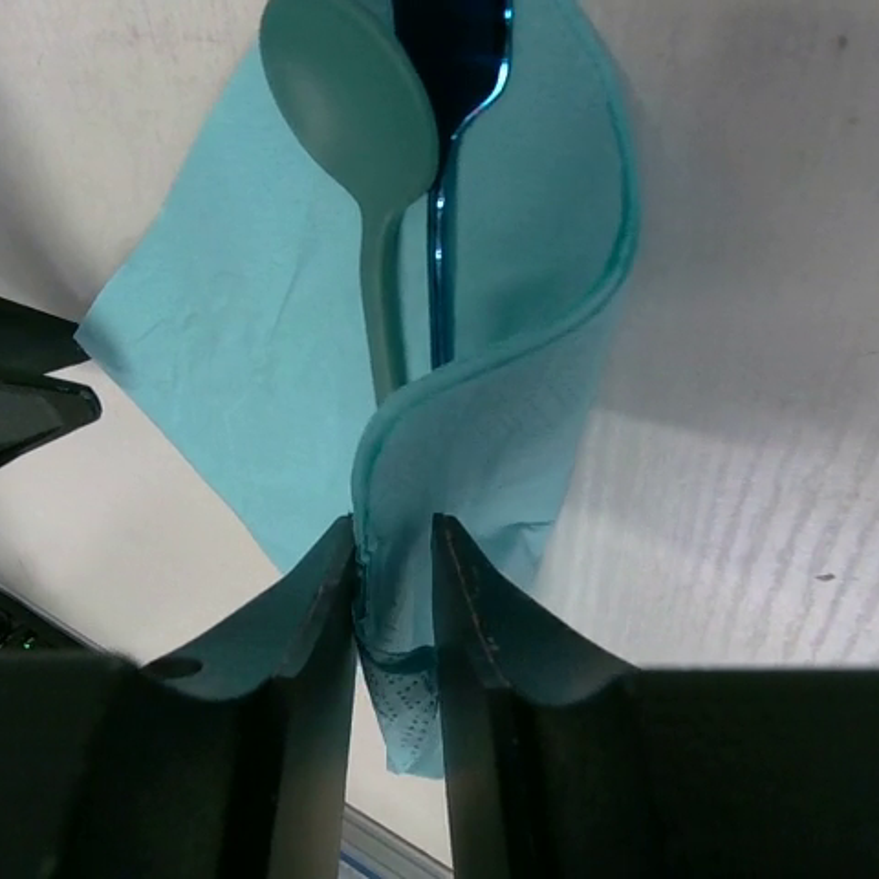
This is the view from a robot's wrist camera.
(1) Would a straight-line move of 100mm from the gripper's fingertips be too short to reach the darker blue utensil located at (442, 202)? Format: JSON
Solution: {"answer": false}
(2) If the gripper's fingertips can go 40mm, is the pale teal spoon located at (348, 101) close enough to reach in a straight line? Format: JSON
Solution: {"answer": false}
